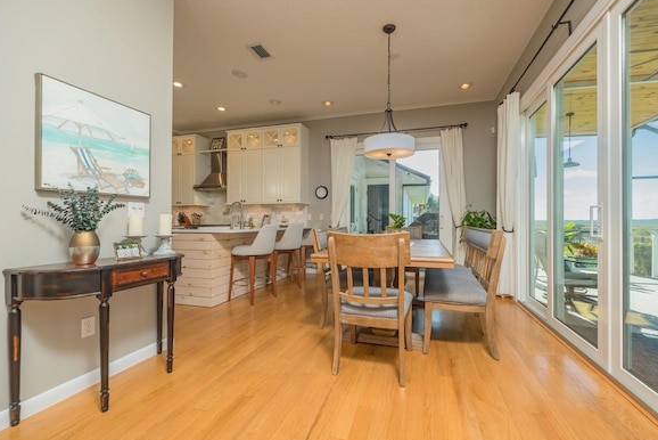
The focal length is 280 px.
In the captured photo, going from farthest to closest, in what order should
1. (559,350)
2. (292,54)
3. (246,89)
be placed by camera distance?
1. (246,89)
2. (292,54)
3. (559,350)

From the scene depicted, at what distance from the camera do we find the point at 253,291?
3.29 meters

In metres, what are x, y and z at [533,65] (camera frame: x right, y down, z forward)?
(2.11, -1.59, 2.83)

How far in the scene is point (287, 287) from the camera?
4.12 meters

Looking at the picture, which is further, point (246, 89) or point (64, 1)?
point (246, 89)

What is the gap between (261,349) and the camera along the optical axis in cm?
218

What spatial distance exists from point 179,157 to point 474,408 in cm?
619

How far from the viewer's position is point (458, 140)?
4.37 meters

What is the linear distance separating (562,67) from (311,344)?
3040 millimetres

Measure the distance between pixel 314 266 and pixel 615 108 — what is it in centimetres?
438

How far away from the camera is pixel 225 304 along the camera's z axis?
3.34 m

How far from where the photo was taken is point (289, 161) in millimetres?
5062

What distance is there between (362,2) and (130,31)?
1.78 meters

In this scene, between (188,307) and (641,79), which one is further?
(188,307)

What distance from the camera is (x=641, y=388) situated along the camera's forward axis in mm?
1444

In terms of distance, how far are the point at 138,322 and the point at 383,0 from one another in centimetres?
314

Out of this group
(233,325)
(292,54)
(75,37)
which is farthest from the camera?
(292,54)

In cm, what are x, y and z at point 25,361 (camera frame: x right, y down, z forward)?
(-149, 70, 146)

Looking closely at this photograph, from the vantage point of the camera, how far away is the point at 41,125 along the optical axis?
148 centimetres

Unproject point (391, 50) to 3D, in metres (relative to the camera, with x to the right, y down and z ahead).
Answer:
(0.69, -1.87, 3.09)

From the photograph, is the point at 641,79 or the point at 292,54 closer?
the point at 641,79

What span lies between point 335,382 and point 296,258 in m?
2.99

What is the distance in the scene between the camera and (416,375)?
1.76 metres
